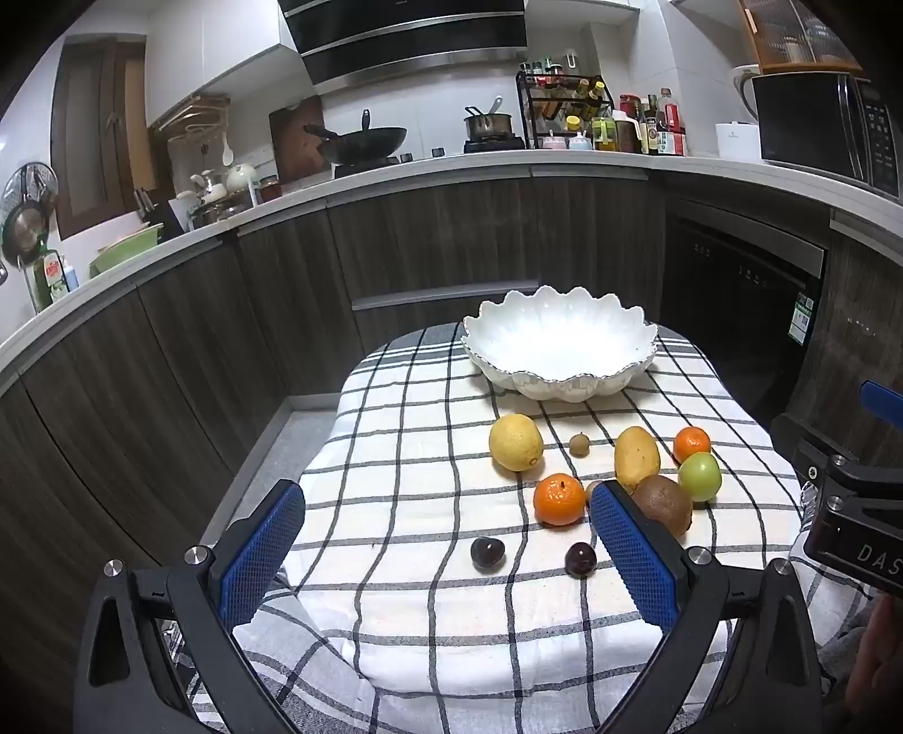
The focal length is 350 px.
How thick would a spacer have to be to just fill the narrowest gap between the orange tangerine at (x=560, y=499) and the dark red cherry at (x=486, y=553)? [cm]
4.2 cm
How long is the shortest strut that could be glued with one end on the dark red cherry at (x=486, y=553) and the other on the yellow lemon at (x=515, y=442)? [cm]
8.3 cm
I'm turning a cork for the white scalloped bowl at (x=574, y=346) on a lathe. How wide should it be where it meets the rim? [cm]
27.1 cm
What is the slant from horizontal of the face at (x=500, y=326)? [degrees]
48 degrees
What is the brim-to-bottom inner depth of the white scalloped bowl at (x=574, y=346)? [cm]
6.1 cm
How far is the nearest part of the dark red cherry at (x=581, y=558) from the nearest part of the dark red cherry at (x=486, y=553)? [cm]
5.0 cm
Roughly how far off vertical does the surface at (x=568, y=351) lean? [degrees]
88 degrees
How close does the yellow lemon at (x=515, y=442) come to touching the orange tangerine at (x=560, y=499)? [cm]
3.2 cm
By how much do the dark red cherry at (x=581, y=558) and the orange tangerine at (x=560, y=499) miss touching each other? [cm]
2.8 cm
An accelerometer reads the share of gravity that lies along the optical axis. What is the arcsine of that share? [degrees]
30 degrees
